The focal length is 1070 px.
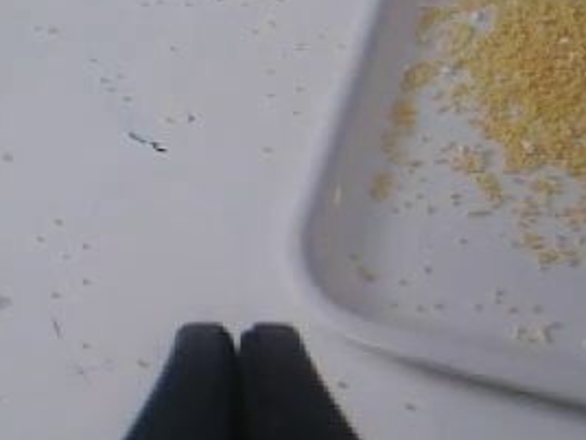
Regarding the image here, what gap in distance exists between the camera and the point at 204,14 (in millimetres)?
362

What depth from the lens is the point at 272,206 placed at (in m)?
0.307

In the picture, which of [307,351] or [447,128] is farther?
[447,128]

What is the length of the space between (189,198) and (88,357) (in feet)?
0.189

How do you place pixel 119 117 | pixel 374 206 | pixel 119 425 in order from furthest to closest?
pixel 119 117 → pixel 374 206 → pixel 119 425

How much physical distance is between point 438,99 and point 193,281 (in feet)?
0.323

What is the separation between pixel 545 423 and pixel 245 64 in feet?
0.481

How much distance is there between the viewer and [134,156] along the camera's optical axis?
319 millimetres

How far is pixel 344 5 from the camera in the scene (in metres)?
0.365

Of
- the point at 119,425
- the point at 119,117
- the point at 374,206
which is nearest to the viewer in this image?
the point at 119,425

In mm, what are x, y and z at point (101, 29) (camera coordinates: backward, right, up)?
(-357, -65, 64)

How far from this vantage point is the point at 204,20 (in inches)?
14.20

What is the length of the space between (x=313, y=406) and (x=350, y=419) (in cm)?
17.0

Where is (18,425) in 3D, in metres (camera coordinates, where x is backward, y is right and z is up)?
(-0.262, -0.066, -0.049)

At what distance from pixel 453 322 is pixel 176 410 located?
19.1 centimetres

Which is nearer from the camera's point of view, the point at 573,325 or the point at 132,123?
the point at 573,325

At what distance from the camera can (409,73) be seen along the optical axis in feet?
1.116

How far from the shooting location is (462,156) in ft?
1.038

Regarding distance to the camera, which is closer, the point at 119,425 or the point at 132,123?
the point at 119,425

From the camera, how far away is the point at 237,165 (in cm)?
31.7

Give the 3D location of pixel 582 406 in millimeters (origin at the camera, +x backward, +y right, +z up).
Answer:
(-268, 68, -43)

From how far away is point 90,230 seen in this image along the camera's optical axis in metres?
0.300

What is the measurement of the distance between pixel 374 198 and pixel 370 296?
3.3cm
